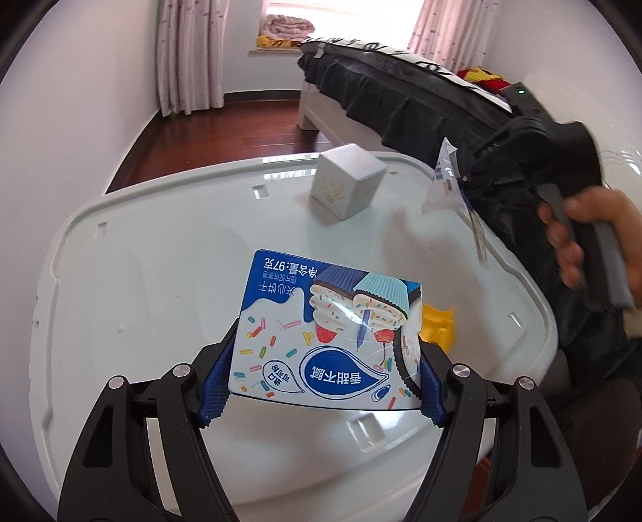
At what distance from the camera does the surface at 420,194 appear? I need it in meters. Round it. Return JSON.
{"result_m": 0.36}
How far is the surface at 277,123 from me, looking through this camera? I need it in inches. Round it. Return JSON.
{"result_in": 51}
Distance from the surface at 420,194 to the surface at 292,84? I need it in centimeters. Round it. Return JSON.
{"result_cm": 176}
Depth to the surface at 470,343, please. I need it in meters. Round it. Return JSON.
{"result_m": 0.21}
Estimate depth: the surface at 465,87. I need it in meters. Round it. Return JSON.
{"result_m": 0.33}
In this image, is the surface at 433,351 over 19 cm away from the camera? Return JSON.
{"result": false}
